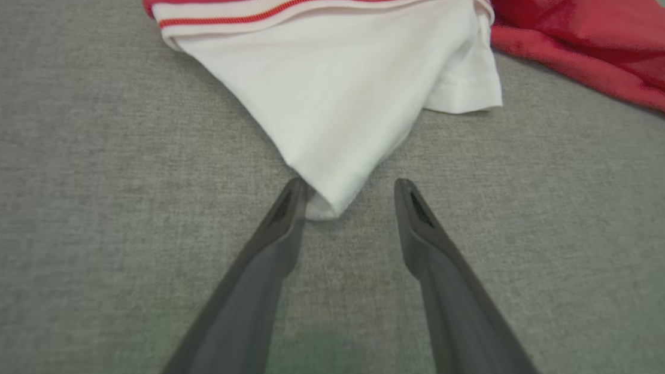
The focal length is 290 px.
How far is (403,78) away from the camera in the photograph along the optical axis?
0.106 metres

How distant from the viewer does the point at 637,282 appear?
118mm

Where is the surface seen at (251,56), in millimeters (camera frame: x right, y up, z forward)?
(-31, 51, 111)

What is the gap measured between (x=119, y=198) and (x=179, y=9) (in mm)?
75

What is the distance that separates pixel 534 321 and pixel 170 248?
0.421 feet

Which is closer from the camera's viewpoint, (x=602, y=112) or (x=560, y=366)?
(x=560, y=366)

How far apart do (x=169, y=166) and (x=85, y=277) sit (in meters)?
0.041

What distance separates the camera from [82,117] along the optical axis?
10.4 centimetres

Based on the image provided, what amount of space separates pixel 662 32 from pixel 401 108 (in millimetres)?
197

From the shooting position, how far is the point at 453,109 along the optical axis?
13.1 centimetres

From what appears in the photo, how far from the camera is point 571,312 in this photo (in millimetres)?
108

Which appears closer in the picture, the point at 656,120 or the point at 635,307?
the point at 635,307

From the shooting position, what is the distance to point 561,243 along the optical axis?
0.384ft

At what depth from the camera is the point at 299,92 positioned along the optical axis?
10.8 centimetres

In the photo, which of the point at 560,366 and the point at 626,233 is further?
the point at 626,233

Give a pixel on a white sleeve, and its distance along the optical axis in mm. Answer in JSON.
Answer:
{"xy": [343, 85], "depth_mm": 109}

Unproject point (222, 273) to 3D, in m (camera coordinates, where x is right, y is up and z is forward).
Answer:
(-0.034, -0.027, 0.093)

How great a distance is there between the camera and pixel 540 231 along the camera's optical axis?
0.117 m
